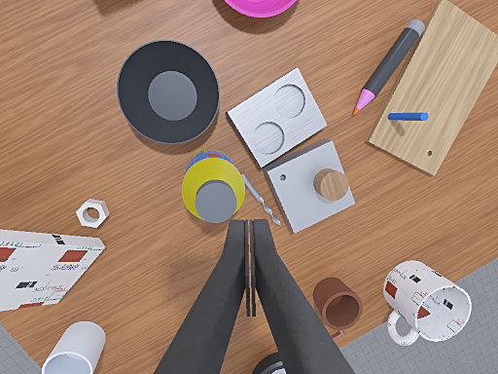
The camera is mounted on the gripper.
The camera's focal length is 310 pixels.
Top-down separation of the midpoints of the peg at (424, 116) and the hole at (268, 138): 145 mm
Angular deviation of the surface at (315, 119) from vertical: 90°
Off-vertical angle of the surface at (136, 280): 90°
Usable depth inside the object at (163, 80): 35 mm
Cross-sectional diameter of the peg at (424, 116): 8 mm
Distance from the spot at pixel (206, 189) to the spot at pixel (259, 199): 141 mm
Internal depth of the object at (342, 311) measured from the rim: 36 mm
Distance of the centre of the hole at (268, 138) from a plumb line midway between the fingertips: 60 mm
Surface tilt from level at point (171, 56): 58°
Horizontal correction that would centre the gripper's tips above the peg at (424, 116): 200 mm
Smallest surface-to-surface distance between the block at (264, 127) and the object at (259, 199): 18 mm
